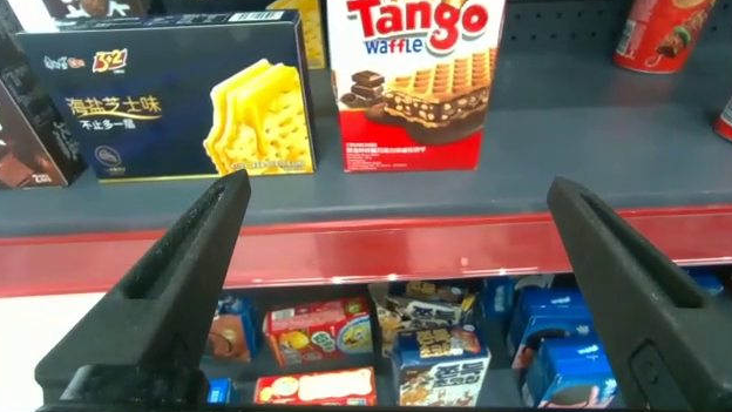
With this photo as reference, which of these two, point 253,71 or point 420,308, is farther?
point 420,308

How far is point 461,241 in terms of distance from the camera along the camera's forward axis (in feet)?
0.843

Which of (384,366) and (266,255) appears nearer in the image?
(266,255)

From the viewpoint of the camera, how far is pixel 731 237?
26.0 cm

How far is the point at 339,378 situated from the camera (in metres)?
0.503

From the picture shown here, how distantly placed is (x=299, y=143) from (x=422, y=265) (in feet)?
0.390

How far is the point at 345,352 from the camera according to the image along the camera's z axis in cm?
61.6

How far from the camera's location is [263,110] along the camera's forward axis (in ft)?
0.814

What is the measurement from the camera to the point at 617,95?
0.373m

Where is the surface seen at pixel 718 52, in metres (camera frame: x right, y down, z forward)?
(0.427, -0.186, 0.459)

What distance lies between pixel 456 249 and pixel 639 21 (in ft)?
1.118

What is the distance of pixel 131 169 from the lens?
0.923 ft

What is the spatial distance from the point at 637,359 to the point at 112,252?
0.292 m

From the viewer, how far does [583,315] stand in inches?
20.52

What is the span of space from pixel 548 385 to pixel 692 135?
0.327 metres

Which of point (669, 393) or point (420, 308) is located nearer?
point (669, 393)

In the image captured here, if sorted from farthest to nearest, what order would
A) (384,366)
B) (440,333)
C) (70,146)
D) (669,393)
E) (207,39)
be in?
(384,366)
(440,333)
(70,146)
(207,39)
(669,393)

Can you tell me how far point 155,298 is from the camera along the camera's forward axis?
8.0 cm

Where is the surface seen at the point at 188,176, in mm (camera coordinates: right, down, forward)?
(-132, -22, 284)

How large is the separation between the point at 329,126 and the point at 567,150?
0.195m

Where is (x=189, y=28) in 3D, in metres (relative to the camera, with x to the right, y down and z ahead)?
(-0.100, -0.101, 0.217)

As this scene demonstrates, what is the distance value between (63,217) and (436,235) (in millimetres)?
257

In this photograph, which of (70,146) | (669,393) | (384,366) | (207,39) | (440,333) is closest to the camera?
(669,393)
